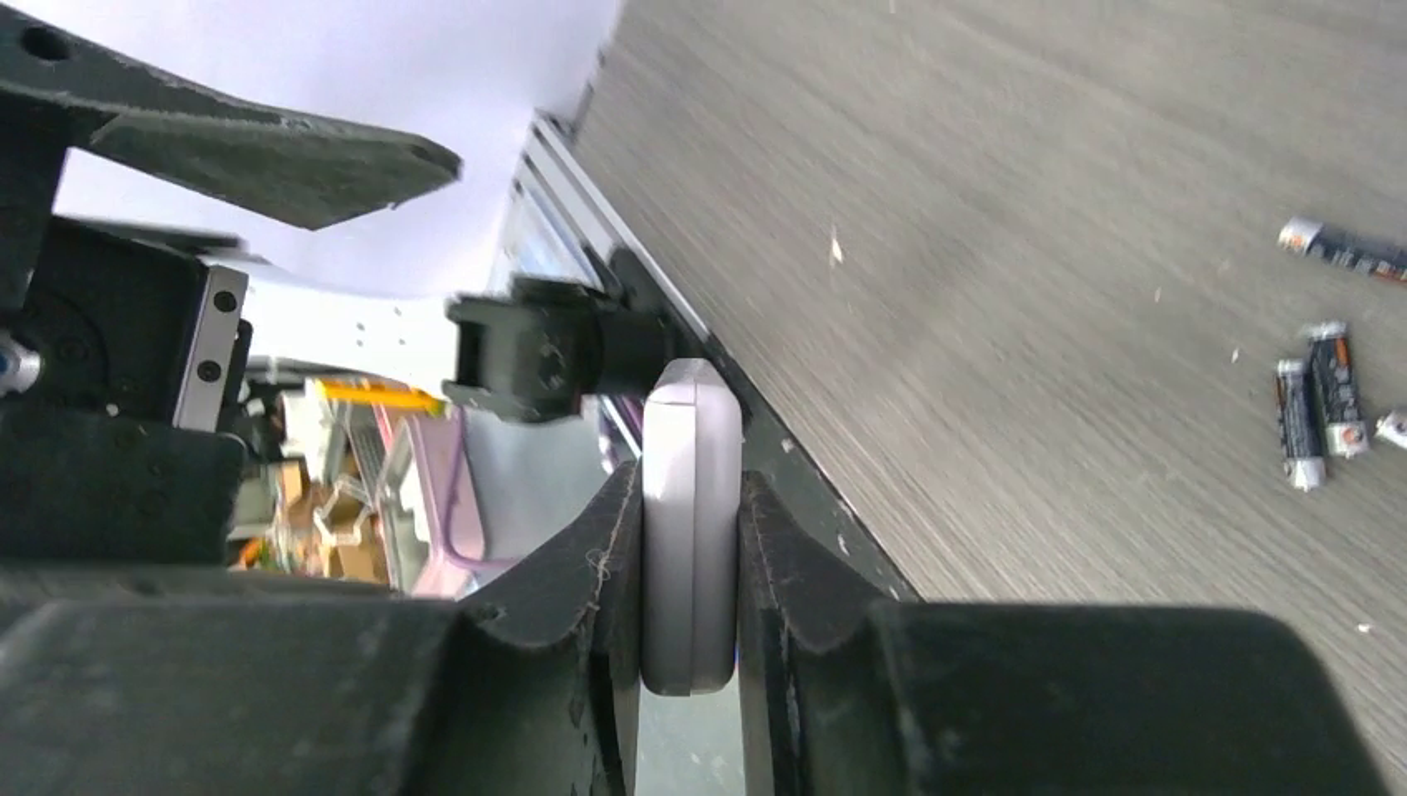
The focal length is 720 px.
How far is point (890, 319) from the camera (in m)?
0.370
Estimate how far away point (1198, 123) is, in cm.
26.2
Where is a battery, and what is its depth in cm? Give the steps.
Location: (1301, 440)
Endpoints: (1290, 361), (1309, 490)
Apparent span = sqrt((1309 - 1290)**2 + (490 - 361)**2) = 130 px
Real span ~ 4.3 cm
Depth = focal length * real span / apparent span = 720 * 4.3 / 130 = 23.8 cm
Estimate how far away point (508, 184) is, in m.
0.721
